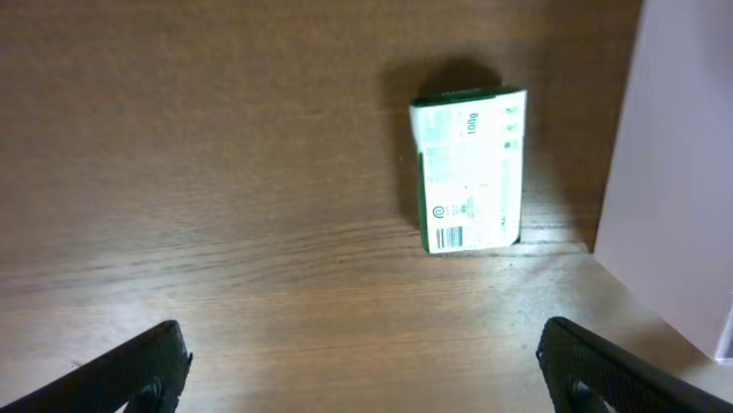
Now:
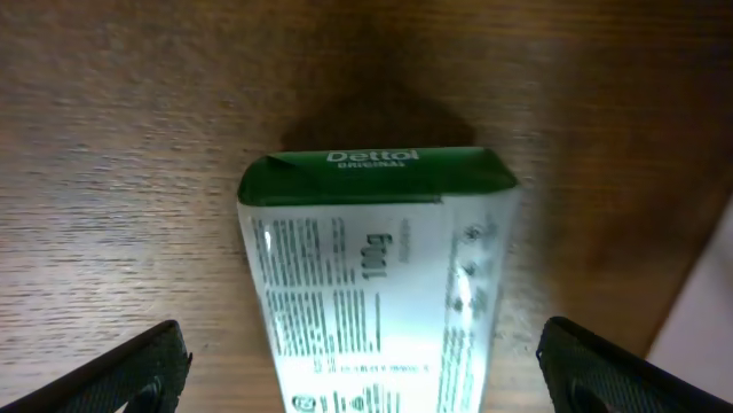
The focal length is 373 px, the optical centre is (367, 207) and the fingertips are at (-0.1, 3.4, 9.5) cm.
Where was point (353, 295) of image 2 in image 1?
[461, 145]
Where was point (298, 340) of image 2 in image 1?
[437, 172]
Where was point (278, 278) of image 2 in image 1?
[431, 140]
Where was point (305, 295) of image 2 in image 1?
[441, 147]
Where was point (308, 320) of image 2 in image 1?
[442, 160]
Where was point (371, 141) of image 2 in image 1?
[455, 88]
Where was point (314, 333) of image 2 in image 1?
[444, 167]
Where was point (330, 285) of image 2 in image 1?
[452, 140]
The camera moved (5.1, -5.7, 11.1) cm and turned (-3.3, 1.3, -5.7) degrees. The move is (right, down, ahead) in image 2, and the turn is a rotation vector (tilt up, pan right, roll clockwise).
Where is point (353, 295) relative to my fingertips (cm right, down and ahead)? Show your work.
Same point in image 1: (461, 145)
Lens distortion: small
Corrected for the turn = (461, 145) rotated by (3.3, -1.3, 5.7) degrees = (460, 132)
Disparity in y = 132 - 295 = -163 px
Pixels from centre = 132 - 207 = -75 px
Depth = (focal length * move down - pixels from centre * move ahead) / disparity = (373 * (-5.7) - (-75) * 11.1) / (-163) = (-2126.1 - (-832.5)) / (-163) = -1293.6 / (-163) = 7.9 cm
Right of the camera = (x - centre x) * depth / focal length = (353 - 367) * 7.9 / 373 = -0.3 cm
Down from the camera = (y - centre y) * depth / focal length = (295 - 207) * 7.9 / 373 = 1.9 cm
Offset = (right, down, depth) - fingertips = (-0.3, 1.9, 7.9) - (-0.1, 3.4, 9.5) = (-0.2, -1.5, -1.6) cm
Would closing now pinch that exact spot? no
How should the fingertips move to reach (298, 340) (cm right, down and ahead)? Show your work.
Same point in image 1: (437, 172)
Lens distortion: small
Corrected for the turn = (437, 172) rotated by (3.3, -1.3, 5.7) degrees = (433, 157)
Disparity in y = 157 - 340 = -183 px
Pixels from centre = 157 - 207 = -50 px
Depth = (focal length * move down - pixels from centre * move ahead) / disparity = (373 * (-5.7) - (-50) * 11.1) / (-183) = (-2126.1 - (-555)) / (-183) = -1571.1 / (-183) = 8.6 cm
Right of the camera = (x - centre x) * depth / focal length = (298 - 367) * 8.6 / 373 = -1.6 cm
Down from the camera = (y - centre y) * depth / focal length = (340 - 207) * 8.6 / 373 = 3.1 cm
Offset = (right, down, depth) - fingertips = (-1.6, 3.1, 8.6) - (-0.1, 3.4, 9.5) = (-1.5, -0.3, -0.9) cm
Would closing now pinch that exact spot? yes
